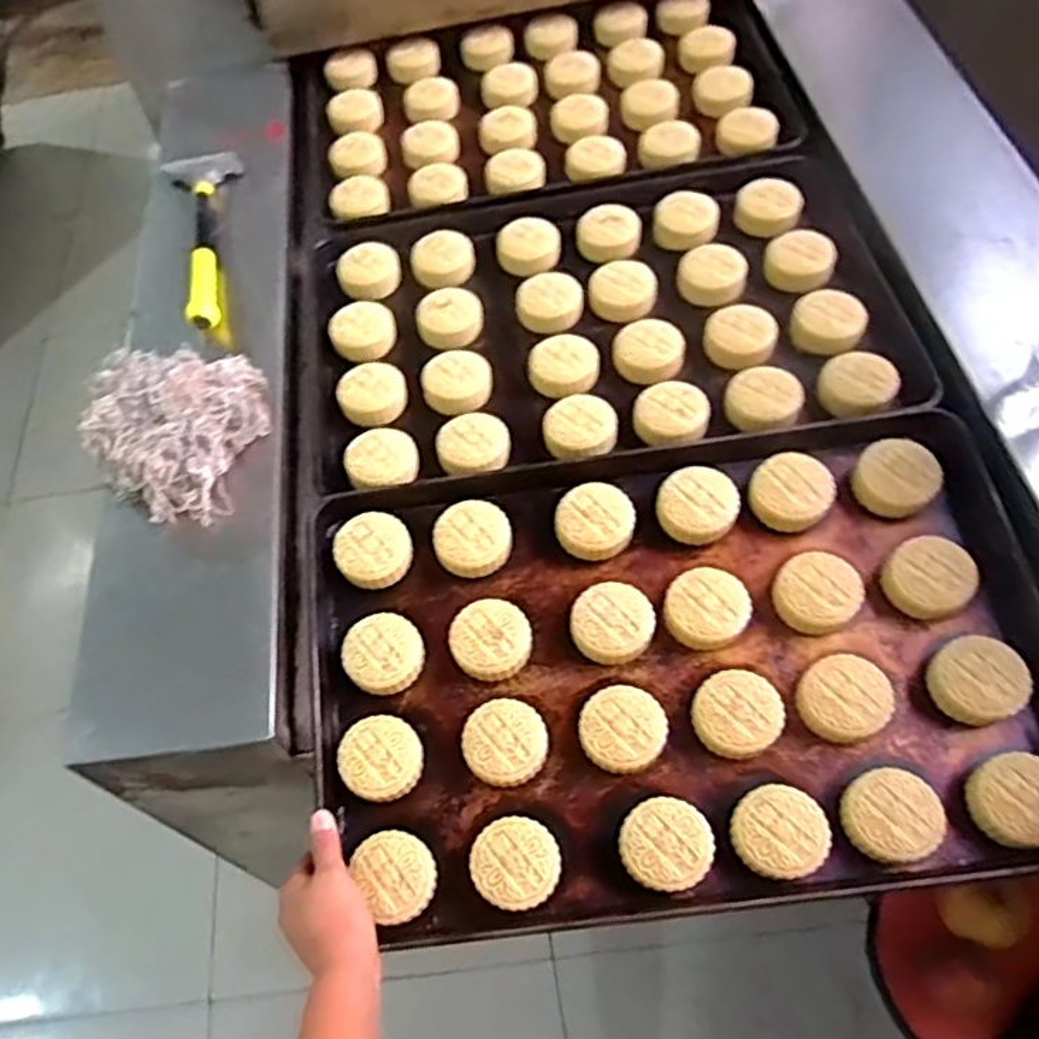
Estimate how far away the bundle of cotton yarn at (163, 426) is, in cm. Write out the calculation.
Edges: (79, 431), (271, 431)
Physical size ≈ 18.8 cm
Apparent size = 271 - 79 = 192 px
Focal length ≈ 790 px
Distance from the camera = focal length * physical size / apparent size = 790 * 18.8 / 192 = 77.4 cm
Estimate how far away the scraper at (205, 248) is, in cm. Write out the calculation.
Edges: (200, 155), (230, 348)
Physical size ≈ 22.9 cm
Apparent size = sqrt((230 - 200)^2 + (348 - 155)^2) = 195 px
Distance from the camera = focal length * physical size / apparent size = 790 * 22.9 / 195 = 92.8 cm
